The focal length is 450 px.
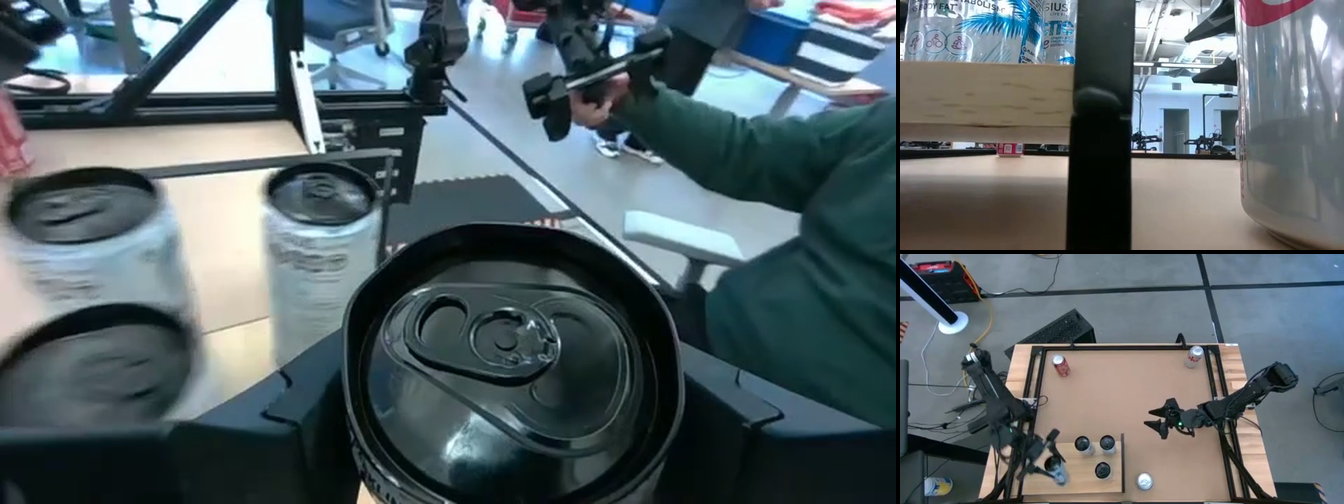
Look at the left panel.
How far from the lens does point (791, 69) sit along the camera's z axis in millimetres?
2197

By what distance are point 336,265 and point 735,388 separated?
18.4cm

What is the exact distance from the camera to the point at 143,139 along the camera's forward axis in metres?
0.61

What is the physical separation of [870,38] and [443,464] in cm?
299.2

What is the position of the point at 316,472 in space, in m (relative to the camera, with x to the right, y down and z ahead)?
(-0.020, 0.033, 0.068)

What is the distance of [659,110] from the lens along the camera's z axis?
59.6cm

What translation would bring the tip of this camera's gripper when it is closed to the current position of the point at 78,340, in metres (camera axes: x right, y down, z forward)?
(-0.124, 0.007, 0.027)

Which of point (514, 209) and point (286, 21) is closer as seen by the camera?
point (286, 21)

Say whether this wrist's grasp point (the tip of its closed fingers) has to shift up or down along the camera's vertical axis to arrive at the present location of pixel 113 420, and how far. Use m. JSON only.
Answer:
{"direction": "down", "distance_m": 0.025}

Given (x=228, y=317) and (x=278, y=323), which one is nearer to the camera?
(x=278, y=323)

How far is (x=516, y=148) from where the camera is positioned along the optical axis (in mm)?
3041

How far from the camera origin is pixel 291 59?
0.67 metres

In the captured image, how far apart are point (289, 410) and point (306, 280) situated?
0.17 m

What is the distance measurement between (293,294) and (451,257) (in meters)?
0.17

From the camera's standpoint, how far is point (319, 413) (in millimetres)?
68

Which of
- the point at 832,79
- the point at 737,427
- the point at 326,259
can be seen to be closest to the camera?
the point at 737,427

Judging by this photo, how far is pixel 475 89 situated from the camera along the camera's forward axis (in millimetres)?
3906

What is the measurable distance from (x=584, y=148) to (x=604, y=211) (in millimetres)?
946

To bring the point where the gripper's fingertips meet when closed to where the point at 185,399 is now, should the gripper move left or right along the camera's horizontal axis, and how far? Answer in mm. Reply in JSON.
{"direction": "left", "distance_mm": 87}

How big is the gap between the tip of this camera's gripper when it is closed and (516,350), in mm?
34

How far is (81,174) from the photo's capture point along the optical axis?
0.20m

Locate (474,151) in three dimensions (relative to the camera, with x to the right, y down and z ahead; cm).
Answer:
(13.6, -65.7, 283.8)

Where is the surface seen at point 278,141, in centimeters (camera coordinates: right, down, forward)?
(-26.4, -17.4, 68.5)

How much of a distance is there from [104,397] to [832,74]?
2.98 m

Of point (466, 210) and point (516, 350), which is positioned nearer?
point (516, 350)

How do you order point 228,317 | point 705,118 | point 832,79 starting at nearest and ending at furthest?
point 228,317 < point 705,118 < point 832,79

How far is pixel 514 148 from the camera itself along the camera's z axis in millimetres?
3036
